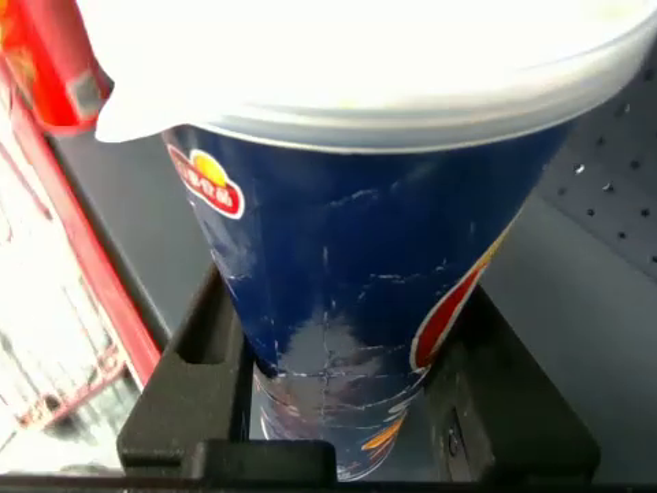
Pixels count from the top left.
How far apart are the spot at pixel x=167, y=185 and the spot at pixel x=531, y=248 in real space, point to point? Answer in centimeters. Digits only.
26.2
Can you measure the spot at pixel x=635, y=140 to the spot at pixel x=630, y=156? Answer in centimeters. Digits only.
1.1
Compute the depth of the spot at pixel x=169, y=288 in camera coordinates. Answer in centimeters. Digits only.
27.7
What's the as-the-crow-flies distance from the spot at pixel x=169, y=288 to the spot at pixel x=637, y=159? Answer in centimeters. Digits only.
29.4
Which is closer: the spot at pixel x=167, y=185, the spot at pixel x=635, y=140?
spot at pixel x=635, y=140
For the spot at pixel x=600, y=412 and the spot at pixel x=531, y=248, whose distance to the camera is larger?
spot at pixel x=531, y=248
